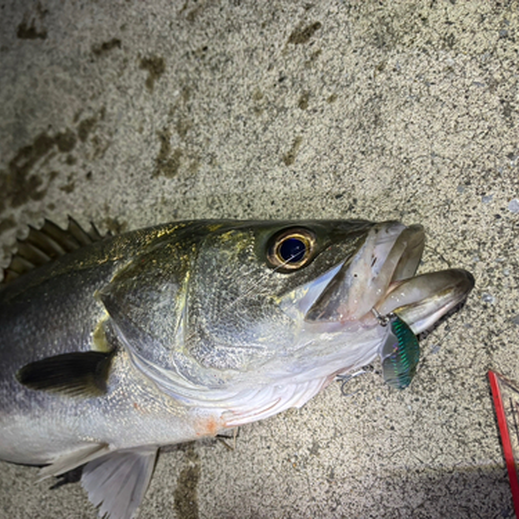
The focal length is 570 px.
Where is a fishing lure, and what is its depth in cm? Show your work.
Pixel: (397, 352)
Opposite edges: (393, 313), (403, 388)
Apparent size = sqrt((403 - 393)**2 + (388 - 313)**2) = 76 px
True size ~ 3.9 cm
Distance from the camera = focal length * true size / apparent size = 570 * 3.9 / 76 = 29.2 cm
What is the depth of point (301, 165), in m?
0.401
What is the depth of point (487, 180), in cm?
33.7
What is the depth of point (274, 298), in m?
0.290
